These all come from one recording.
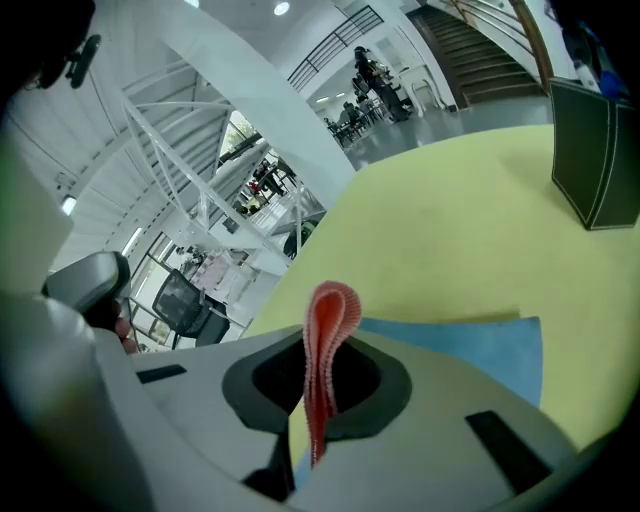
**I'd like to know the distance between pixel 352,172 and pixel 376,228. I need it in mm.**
~836mm

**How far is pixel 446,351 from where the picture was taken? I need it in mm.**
~72mm

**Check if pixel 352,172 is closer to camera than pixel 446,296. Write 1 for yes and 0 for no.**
0

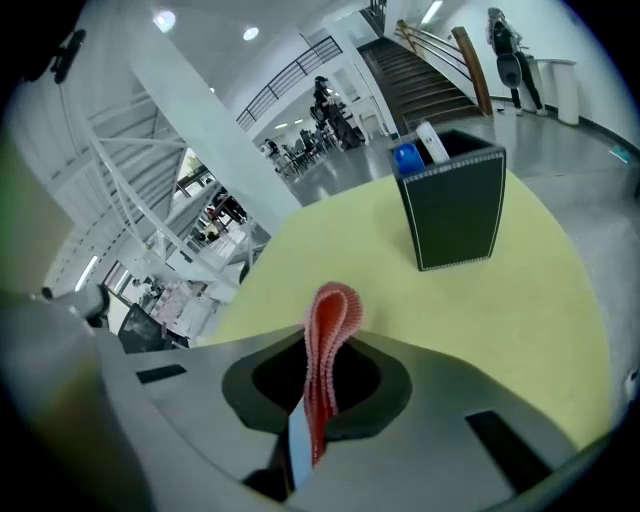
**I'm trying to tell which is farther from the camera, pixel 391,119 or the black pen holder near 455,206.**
pixel 391,119

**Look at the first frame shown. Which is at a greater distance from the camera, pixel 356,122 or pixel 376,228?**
pixel 356,122

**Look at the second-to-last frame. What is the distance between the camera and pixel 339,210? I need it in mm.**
~327mm

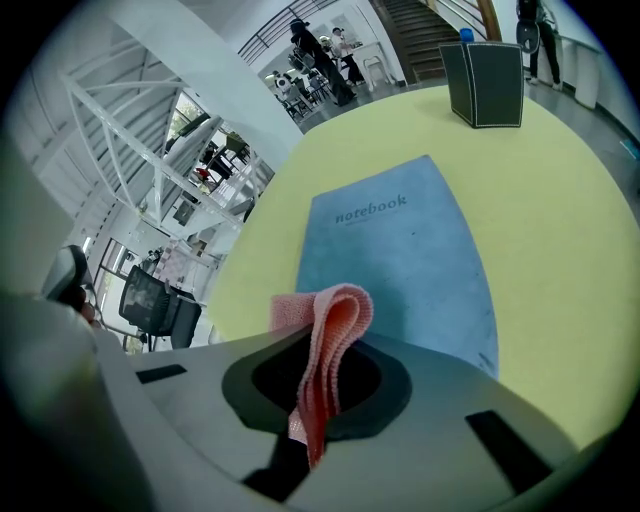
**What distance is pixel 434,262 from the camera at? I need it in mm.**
~88mm

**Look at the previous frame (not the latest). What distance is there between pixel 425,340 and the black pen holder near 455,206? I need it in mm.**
~116mm

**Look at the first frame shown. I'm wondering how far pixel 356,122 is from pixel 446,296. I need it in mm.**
~5218mm

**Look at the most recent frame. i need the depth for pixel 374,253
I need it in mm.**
~115mm

